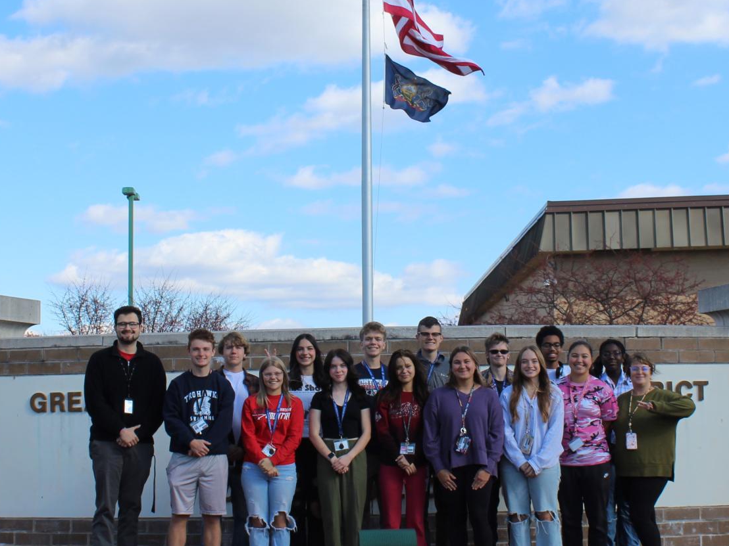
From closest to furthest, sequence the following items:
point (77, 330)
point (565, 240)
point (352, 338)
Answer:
point (352, 338) < point (565, 240) < point (77, 330)

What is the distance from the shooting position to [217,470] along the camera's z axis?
8.69 meters

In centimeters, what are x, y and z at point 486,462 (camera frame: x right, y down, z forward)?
(86, 134, 825)

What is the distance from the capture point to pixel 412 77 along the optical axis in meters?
14.4

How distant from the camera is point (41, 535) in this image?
32.7 ft

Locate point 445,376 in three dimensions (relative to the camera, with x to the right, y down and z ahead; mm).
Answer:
(600, 773, 8708)

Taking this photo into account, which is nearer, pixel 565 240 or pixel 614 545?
pixel 614 545

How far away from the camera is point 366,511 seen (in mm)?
9149

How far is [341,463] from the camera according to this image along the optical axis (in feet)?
27.6

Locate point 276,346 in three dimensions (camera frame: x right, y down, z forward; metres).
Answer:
(-0.74, 0.62, 9.84)

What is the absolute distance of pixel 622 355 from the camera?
9221 millimetres

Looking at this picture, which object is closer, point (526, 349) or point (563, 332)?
point (526, 349)

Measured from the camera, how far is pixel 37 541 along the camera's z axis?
9988 millimetres

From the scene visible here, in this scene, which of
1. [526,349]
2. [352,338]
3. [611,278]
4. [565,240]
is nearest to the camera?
[526,349]

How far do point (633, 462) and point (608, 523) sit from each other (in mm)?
723

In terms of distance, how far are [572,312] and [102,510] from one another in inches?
550

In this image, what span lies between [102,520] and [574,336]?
4360 mm

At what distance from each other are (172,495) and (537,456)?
2.70 m

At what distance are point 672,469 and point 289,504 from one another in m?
2.82

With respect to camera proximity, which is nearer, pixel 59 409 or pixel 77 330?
pixel 59 409

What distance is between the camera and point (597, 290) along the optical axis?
21.0 m

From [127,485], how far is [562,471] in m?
3.29

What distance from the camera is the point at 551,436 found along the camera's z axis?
8.30 m
